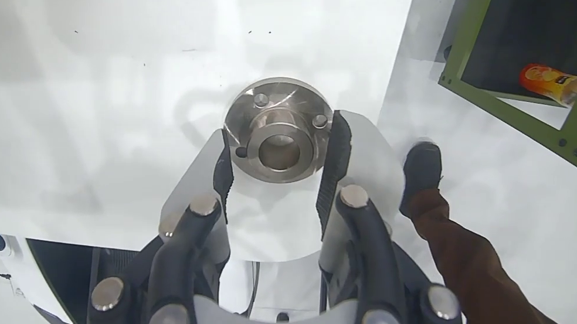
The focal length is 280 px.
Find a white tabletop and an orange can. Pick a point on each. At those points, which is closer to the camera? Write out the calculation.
White tabletop: at (94, 12), depth ≈ 12.2 cm
Orange can: at (551, 83), depth ≈ 57.5 cm
Depths: 12.2 < 57.5
Closer: white tabletop
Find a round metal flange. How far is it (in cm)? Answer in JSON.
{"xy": [275, 105], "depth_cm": 12.9}
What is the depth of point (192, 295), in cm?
6.4
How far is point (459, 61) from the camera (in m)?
0.604
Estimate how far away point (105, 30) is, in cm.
12.5
